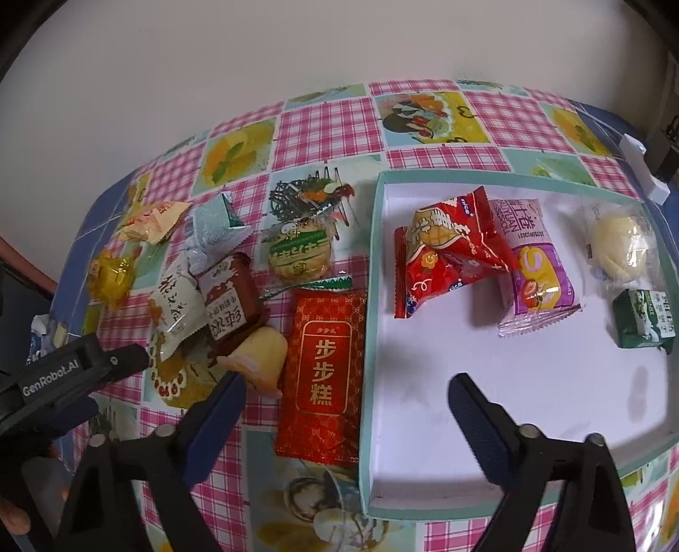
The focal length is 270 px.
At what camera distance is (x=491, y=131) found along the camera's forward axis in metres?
0.24

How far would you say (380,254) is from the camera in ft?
0.57

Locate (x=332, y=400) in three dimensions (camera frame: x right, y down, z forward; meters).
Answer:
(-0.005, 0.074, 0.151)

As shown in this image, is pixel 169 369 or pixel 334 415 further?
pixel 169 369

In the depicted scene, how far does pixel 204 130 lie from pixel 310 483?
0.51m

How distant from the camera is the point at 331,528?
117 mm

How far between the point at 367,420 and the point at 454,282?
4.00 inches

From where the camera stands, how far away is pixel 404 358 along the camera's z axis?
0.16 metres

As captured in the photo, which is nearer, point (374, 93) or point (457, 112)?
point (457, 112)

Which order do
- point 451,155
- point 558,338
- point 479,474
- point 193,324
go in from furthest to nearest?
point 451,155 > point 193,324 > point 558,338 > point 479,474

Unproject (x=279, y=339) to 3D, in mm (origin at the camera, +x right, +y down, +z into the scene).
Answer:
(-39, 41, 169)

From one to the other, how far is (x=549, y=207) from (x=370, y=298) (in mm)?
188

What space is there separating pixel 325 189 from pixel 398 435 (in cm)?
21.1

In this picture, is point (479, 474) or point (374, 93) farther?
point (374, 93)

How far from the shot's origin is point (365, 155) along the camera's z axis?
0.26 m

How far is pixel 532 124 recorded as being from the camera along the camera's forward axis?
0.24 m

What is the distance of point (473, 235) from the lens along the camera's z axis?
14.2 centimetres

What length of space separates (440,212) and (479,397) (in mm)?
104

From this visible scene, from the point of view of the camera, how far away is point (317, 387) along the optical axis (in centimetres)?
15.6

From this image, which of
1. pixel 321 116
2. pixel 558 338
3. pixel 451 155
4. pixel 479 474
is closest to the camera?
pixel 479 474

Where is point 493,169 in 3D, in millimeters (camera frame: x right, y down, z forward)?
(149, -107, 221)

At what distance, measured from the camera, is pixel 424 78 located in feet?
1.03

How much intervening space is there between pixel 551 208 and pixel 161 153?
0.60m
